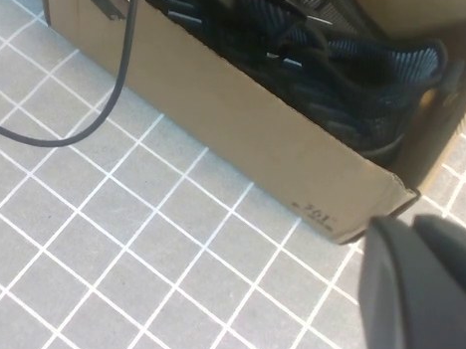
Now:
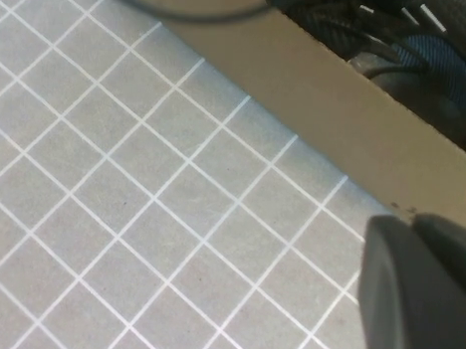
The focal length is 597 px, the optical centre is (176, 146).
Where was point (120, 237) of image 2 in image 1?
[46, 249]
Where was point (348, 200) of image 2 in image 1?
[254, 203]
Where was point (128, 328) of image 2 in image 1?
[56, 335]
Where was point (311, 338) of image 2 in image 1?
[227, 330]
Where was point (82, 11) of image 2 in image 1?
[1, 40]
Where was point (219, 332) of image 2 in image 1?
[143, 331]
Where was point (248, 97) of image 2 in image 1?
[161, 116]
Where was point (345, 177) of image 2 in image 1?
[251, 183]
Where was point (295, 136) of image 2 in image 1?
[205, 149]
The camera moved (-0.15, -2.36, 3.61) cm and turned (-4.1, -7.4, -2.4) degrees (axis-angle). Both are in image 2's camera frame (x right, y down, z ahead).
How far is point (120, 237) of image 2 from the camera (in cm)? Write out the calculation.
Same point in image 1: (46, 249)
Lens distortion: small
With the camera's turn undone = (46, 249) rotated by (4.1, 7.4, 2.4) degrees = (123, 200)
Parallax in y = 200 - 237 = -37 px
Pixels from centre = 200 - 146 = 54 px
Depth = (focal length · move down - pixels from centre · move ahead) / parallax = (597 · (-2.36) - 54 · 3.61) / (-37) = (-1408.92 - 194.94) / (-37) = -1603.86 / (-37) = 43.3 cm
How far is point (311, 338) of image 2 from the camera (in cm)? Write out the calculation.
Same point in image 1: (227, 330)
Lens distortion: small
With the camera's turn undone = (227, 330) rotated by (4.1, 7.4, 2.4) degrees = (297, 291)
Parallax in y = 291 - 338 = -47 px
Pixels from centre = 291 - 146 = 145 px
Depth = (focal length · move down - pixels from centre · move ahead) / parallax = (597 · (-2.36) - 145 · 3.61) / (-47) = (-1408.92 - 523.45) / (-47) = -1932.37 / (-47) = 41.1 cm
